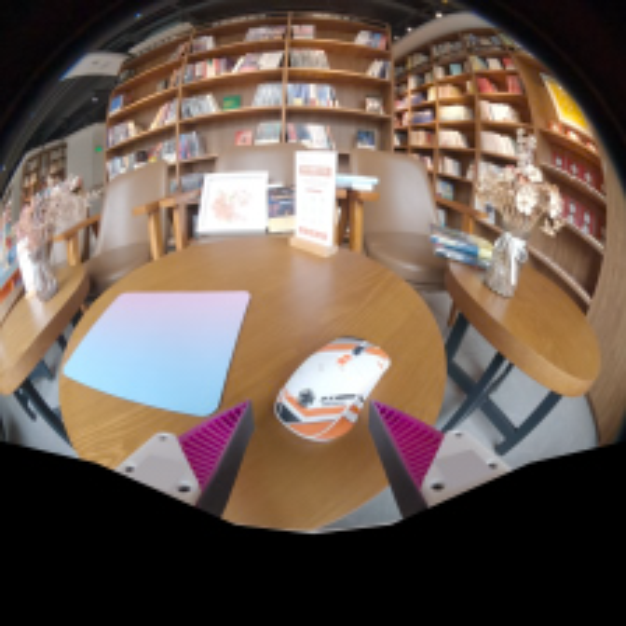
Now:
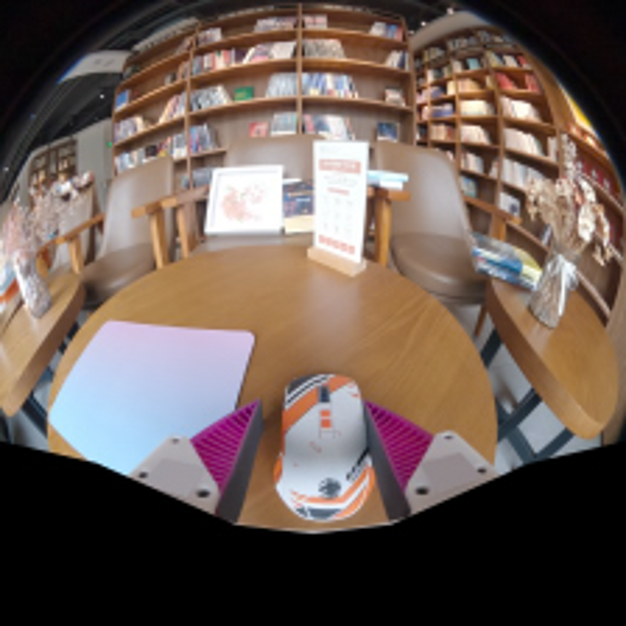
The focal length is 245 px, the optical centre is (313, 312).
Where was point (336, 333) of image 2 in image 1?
[312, 292]
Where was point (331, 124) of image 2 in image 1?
[312, 132]
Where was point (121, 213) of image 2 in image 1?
[117, 214]
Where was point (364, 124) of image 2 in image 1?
[344, 132]
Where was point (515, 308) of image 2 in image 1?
[472, 285]
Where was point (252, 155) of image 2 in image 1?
[240, 162]
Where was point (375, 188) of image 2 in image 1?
[348, 190]
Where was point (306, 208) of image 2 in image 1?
[287, 209]
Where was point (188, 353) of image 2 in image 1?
[197, 307]
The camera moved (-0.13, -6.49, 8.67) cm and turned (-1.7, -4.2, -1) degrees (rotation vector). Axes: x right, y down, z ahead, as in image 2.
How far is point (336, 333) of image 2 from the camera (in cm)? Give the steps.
Match in image 1: (312, 292)
Lens distortion: small
With the camera's turn undone = (312, 292) rotated by (1.7, 4.2, 1) degrees = (330, 285)
Parallax in y = 285 - 333 = -48 px
Pixels from centre = 285 - 312 = -27 px
Depth = (focal length * move down - pixels from centre * move ahead) / parallax = (245 * (-6.49) - (-27) * 8.67) / (-48) = (-1590.05 - (-234.09)) / (-48) = -1355.96 / (-48) = 28.2 cm
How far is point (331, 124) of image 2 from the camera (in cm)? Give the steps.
Match in image 1: (312, 132)
Lens distortion: too large to triangulate
Depth by eye ≈ 134.5 cm
